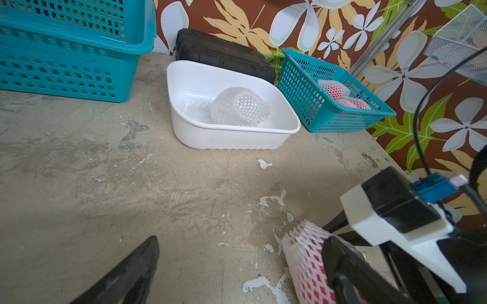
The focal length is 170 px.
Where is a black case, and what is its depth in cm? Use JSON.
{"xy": [200, 46], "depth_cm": 36.8}
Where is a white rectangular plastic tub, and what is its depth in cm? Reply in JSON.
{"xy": [196, 81], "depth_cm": 34.0}
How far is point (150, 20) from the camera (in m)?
0.262
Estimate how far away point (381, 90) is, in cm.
67.1
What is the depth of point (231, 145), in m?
0.291
